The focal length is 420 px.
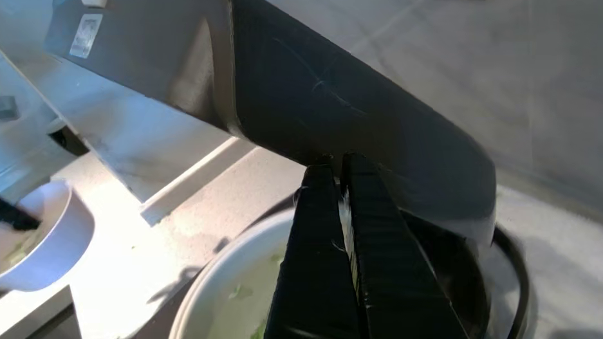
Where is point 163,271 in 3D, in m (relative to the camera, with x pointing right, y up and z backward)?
(-0.231, -0.172, -0.700)

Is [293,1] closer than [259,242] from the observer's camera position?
No

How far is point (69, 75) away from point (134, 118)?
124 millimetres

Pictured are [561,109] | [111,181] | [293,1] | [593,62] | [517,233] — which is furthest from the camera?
[111,181]

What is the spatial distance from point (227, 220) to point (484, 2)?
0.502 metres

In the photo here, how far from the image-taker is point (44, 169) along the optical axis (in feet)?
4.074

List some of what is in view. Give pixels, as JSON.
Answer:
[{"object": "lid", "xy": [310, 100]}]

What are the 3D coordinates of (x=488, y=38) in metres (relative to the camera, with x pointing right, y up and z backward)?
(0.197, 0.136, -0.437)

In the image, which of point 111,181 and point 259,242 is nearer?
point 259,242

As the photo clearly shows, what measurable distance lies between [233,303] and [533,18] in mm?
403

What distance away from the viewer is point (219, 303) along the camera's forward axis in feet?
1.391

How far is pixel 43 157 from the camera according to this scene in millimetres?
1232

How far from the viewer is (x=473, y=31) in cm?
44.8

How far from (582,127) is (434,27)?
0.194m

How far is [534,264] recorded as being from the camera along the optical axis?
1.470 ft

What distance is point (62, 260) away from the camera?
43.2cm

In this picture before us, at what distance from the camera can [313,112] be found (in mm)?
130

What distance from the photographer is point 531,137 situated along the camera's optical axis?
47.3cm
